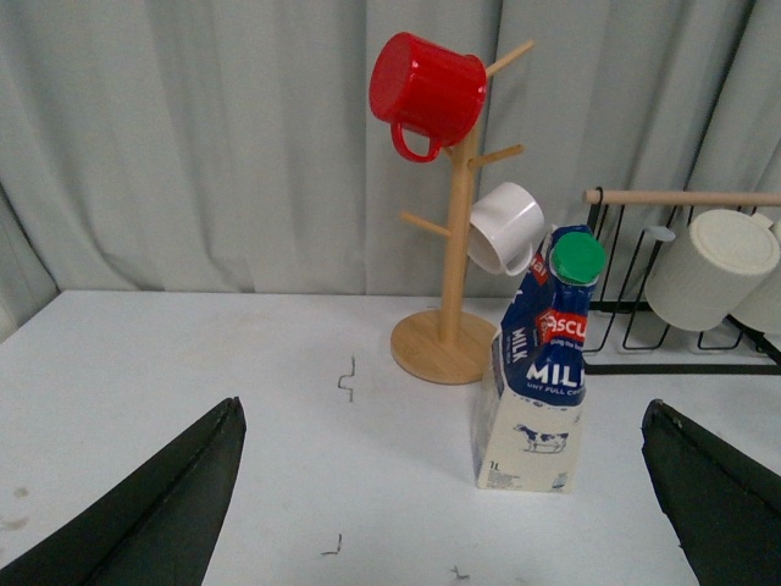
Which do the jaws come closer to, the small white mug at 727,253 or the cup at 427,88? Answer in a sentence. Between the small white mug at 727,253 and the cup at 427,88, the end effector is closest to the cup.
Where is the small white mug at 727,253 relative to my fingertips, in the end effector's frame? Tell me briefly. Go 0.284 m right, 0.104 m down and 0.305 m forward.
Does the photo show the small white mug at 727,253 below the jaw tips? No.
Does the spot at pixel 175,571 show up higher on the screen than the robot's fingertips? No.
